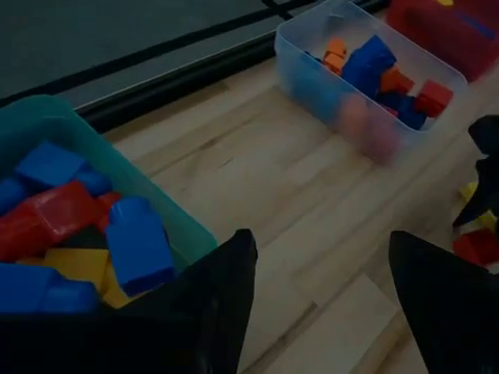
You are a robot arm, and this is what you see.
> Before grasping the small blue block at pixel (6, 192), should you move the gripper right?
No.
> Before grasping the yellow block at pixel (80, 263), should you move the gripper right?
No.
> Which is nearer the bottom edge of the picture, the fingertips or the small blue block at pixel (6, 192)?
The fingertips are nearer the bottom of the picture than the small blue block at pixel (6, 192).
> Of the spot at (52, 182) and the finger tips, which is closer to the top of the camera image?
The spot at (52, 182) is nearer the top of the camera image than the finger tips.
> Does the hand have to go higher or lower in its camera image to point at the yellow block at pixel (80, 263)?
Camera frame says down.
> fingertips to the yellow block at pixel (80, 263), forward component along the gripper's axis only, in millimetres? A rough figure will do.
Looks like 92 mm.
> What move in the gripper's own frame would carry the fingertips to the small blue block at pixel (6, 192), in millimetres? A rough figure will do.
Shift 214 mm to the left, 26 mm down and 121 mm forward.
